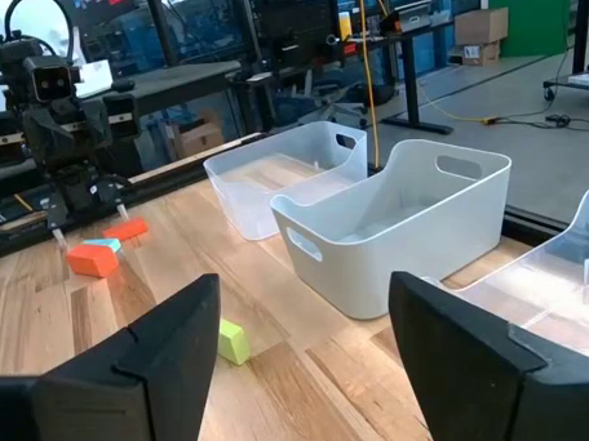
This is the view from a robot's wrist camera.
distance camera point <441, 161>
46.5 centimeters
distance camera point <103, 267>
51.6 centimeters
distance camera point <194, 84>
112.6 centimeters
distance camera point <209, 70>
121.5 centimeters
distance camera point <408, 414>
27.1 centimeters
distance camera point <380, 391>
29.1 centimeters
